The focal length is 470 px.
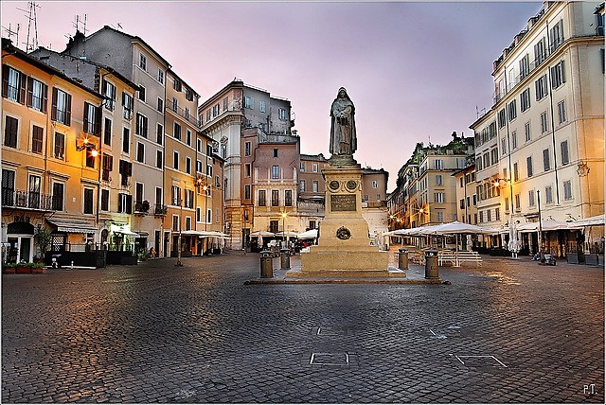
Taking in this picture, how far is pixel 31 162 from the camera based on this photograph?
28.8m

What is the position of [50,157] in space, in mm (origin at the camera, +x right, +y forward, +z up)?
(-16456, 30391, 2933)

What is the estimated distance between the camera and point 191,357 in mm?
6156

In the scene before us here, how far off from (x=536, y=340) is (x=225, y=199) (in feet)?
209

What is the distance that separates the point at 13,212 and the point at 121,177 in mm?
12423

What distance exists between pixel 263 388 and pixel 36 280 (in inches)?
702

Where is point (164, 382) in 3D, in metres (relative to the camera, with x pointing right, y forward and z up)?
(-1.51, 5.08, -1.97)

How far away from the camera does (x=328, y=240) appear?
1744 centimetres

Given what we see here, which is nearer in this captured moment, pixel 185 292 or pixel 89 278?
pixel 185 292

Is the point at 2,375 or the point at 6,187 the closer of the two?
the point at 2,375

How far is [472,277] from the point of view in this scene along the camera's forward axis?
1889 cm

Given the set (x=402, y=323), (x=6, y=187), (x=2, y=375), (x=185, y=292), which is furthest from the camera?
(x=6, y=187)

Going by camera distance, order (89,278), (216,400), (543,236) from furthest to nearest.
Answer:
(543,236) > (89,278) > (216,400)

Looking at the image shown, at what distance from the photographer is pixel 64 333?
781 centimetres

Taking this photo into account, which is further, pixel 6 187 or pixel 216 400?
pixel 6 187

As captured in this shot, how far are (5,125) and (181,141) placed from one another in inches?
953

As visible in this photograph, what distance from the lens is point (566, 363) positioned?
18.7 feet

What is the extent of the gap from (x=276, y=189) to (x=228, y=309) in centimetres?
5781

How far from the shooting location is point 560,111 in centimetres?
3700

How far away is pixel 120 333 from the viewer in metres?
7.78

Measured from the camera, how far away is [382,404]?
4.46 m

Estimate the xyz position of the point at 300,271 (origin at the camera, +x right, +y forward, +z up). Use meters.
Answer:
(-0.09, 18.09, -2.67)

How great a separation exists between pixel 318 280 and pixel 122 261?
2184 centimetres
